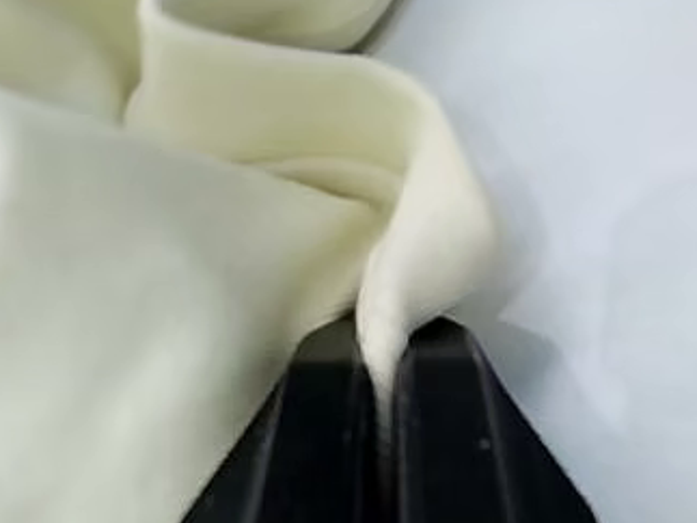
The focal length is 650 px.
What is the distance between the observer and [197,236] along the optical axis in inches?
3.54

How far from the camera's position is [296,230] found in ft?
0.312

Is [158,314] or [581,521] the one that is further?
[158,314]

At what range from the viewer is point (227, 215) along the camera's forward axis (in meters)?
0.094

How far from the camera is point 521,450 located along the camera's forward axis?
6.0 cm

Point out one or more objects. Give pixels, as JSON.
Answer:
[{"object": "cloth", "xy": [72, 202]}]

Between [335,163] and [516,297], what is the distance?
0.112 feet

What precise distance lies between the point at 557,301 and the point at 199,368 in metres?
0.050

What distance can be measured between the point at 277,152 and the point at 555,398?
0.056 metres

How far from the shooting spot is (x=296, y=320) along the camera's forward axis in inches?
3.50

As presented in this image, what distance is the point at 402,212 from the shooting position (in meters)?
0.082

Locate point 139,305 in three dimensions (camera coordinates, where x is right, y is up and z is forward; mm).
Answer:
(-25, -6, 83)

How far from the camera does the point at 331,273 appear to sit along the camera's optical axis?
0.308 ft

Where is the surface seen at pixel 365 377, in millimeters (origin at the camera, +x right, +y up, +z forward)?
(2, -12, 70)

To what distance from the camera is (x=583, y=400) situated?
3.29 inches

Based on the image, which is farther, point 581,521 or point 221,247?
point 221,247

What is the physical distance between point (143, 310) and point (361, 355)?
0.028 meters
